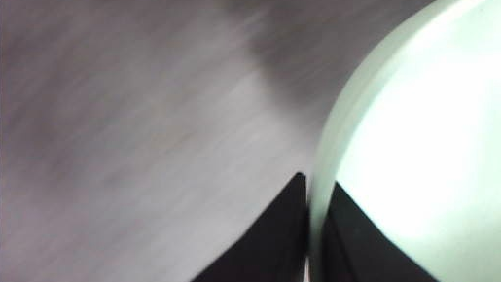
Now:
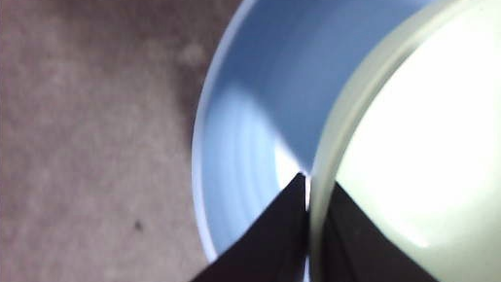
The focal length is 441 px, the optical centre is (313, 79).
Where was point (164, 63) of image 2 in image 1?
out of view
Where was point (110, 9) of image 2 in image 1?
out of view
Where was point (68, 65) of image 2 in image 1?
out of view
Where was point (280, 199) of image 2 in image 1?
on the gripper
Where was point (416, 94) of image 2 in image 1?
out of view
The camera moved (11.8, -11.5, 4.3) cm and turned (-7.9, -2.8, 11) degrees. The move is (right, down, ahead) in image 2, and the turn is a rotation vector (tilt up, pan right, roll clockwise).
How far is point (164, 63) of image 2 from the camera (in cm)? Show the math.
Match in image 1: out of view, so can't triangulate
Depth ≈ 16.0 cm
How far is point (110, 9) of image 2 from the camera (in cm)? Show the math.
Match in image 1: out of view, so can't triangulate
Depth ≈ 15.3 cm
